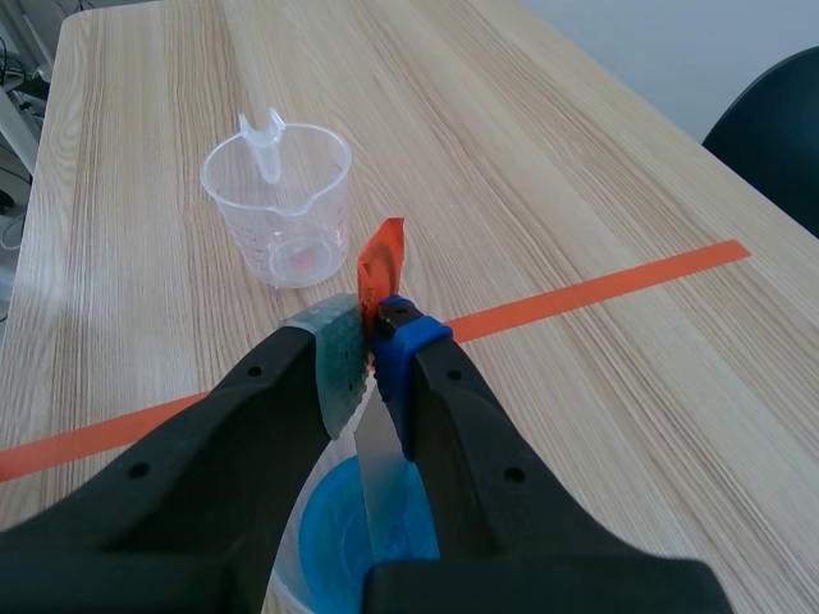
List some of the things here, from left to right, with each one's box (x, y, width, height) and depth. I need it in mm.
1. orange tape strip: [0, 240, 750, 241], 297 mm
2. clear plastic measuring cup: [201, 109, 150, 179], 371 mm
3. black chair: [703, 47, 116, 191], 490 mm

